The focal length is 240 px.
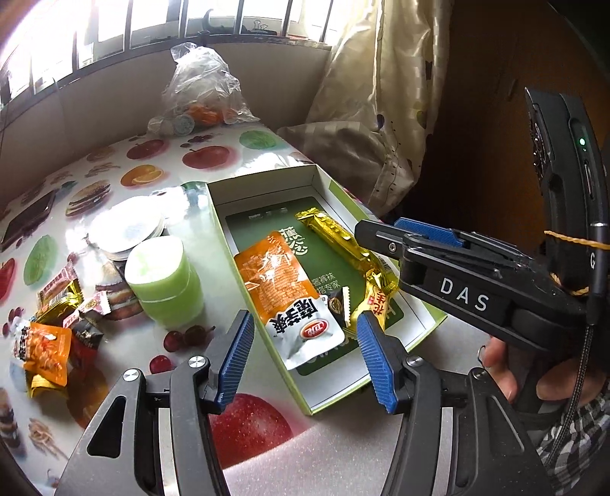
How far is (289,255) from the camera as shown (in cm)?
21.2

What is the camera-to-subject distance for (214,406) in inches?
2.43

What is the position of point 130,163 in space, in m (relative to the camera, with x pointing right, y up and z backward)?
(-0.314, 0.170, -0.318)

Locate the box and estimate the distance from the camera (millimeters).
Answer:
[320,183], 300 millimeters

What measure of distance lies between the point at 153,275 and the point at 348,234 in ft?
0.583

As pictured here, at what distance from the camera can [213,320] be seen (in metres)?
0.186

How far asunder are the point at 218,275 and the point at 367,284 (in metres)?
0.143

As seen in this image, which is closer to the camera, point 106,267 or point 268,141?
point 106,267

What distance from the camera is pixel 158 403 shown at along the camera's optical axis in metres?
0.061

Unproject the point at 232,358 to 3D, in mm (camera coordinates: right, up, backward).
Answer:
(-28, -40, -82)

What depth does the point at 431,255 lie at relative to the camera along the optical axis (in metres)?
0.082

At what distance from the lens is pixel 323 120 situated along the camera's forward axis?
62.6cm

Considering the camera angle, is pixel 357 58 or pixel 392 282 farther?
pixel 357 58

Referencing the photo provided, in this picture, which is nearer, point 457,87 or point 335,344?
point 335,344

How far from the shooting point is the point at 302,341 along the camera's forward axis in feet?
0.548

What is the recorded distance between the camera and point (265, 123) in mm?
620

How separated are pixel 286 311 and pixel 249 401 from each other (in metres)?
0.079

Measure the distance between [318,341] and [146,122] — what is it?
0.602 m
